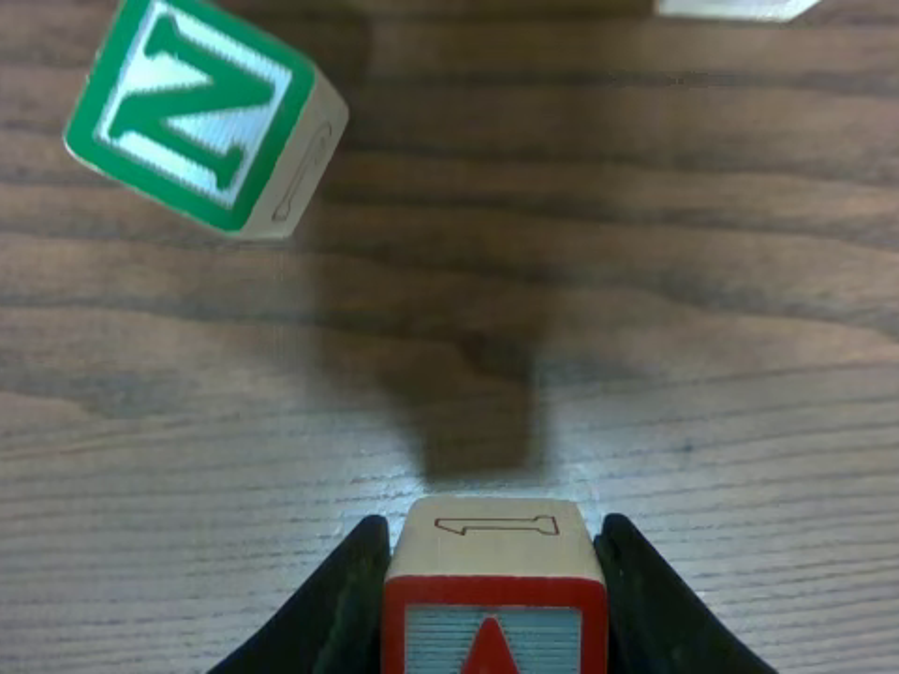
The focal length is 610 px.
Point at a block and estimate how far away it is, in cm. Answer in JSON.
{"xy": [493, 583], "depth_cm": 7.5}
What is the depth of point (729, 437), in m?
0.135
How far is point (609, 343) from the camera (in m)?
0.131
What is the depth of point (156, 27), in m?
0.089
